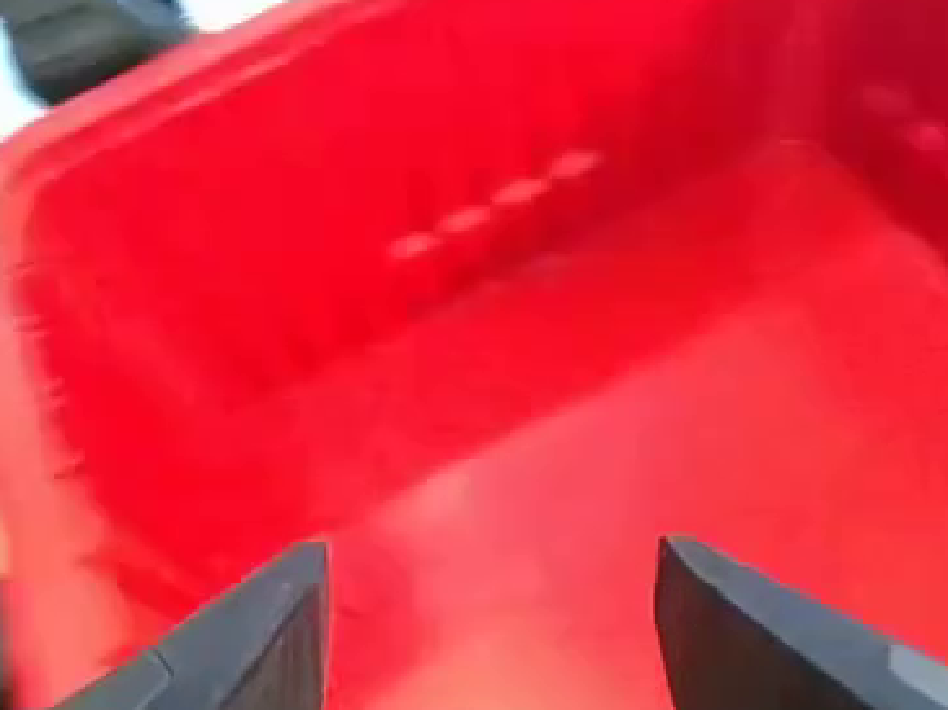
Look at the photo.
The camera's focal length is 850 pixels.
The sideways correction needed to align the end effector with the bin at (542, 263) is 6 centimeters right.
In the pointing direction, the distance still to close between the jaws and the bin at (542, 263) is 39 centimeters.
